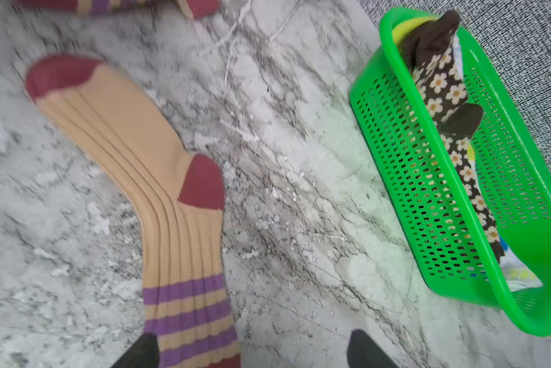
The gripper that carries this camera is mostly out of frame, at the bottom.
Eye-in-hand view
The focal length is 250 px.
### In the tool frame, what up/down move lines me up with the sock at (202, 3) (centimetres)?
It's 14.6 cm up in the gripper's frame.

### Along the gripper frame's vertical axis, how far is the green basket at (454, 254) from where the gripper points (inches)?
It's 3.7 in down in the gripper's frame.

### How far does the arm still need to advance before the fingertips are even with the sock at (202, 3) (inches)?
11.1 in or so.

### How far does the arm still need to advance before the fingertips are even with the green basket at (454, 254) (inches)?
7.0 in or so.

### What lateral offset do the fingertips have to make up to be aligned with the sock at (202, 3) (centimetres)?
I'd say 6.1 cm left.

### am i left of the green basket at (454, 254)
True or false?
True

